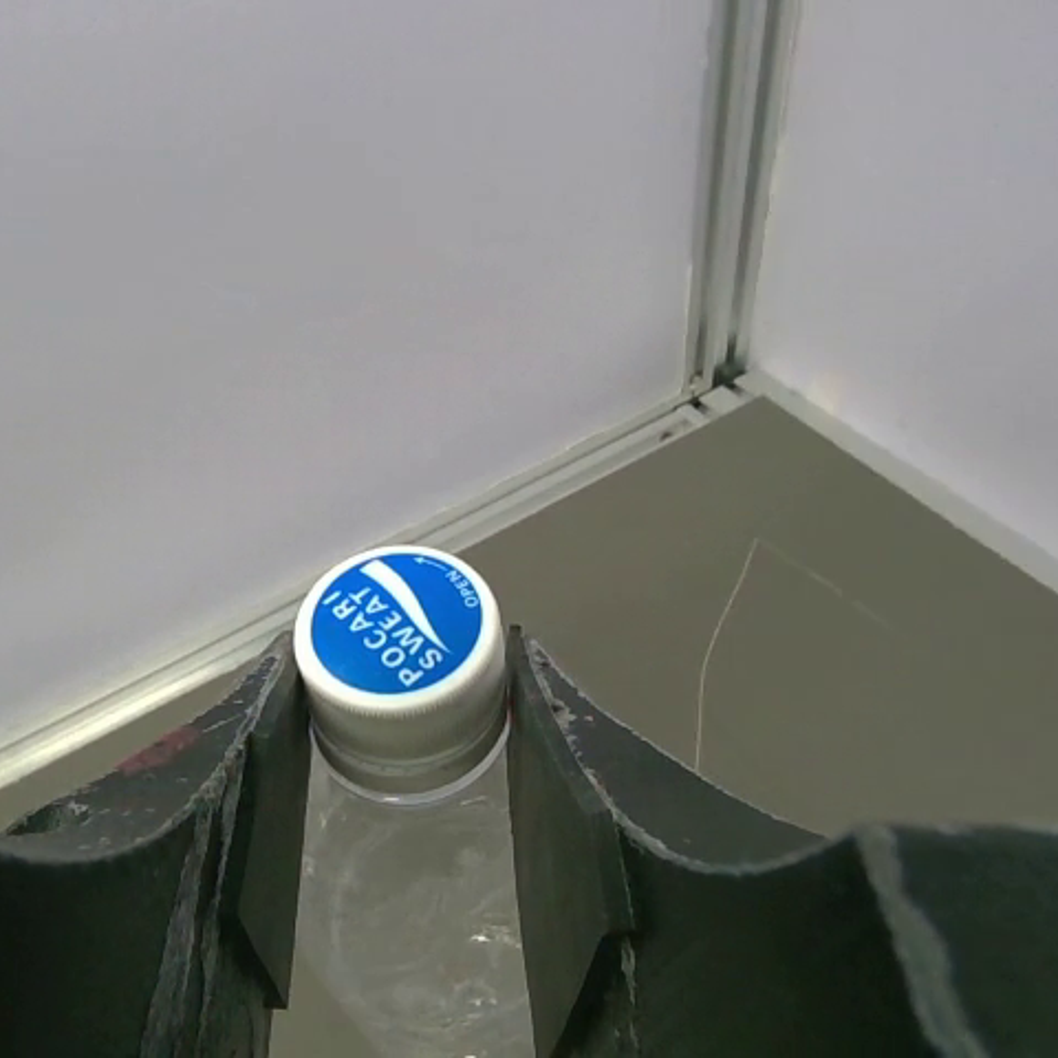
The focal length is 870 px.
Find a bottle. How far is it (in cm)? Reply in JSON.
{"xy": [408, 765], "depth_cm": 12.0}
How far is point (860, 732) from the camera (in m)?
0.378
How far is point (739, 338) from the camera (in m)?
0.581
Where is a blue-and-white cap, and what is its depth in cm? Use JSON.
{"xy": [400, 638], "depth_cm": 11.7}
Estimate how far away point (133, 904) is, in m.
0.051
